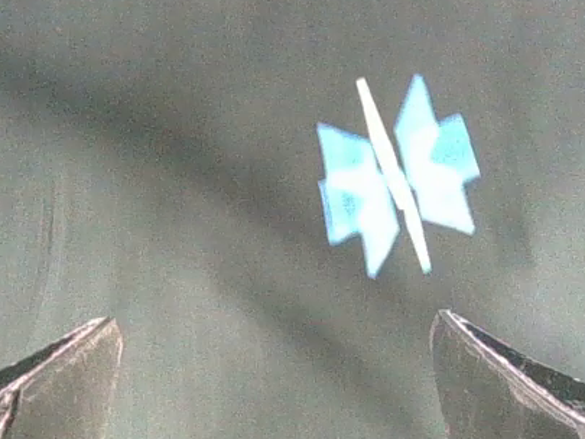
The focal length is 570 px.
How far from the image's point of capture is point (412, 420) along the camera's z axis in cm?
24.9

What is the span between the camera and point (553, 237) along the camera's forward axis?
0.748 ft

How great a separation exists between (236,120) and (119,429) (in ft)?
0.449

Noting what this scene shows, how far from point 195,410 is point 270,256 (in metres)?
0.076

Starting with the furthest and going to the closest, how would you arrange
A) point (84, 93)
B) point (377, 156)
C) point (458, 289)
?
1. point (458, 289)
2. point (377, 156)
3. point (84, 93)

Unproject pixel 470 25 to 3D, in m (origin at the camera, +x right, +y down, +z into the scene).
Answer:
(0.060, -0.065, 0.197)

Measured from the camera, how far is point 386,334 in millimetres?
232

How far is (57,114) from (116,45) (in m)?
0.030

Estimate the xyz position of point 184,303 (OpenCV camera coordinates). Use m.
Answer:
(-0.042, 0.033, 0.215)

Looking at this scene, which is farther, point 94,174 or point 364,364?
point 364,364

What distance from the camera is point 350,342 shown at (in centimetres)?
23.1

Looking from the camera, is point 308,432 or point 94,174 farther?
point 308,432

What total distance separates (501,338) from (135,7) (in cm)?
19.2

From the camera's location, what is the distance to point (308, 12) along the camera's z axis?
0.188 m

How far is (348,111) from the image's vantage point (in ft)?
0.657

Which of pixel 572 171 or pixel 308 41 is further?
pixel 572 171

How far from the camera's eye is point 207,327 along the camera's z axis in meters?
0.219

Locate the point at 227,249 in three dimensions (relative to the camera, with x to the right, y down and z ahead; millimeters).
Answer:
(-24, 11, 210)

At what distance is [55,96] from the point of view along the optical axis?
0.606ft

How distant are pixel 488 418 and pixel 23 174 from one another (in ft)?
0.536

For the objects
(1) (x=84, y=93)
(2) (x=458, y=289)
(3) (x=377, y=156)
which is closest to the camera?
(1) (x=84, y=93)

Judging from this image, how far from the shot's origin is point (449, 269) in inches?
8.91

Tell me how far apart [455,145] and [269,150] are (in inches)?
2.69
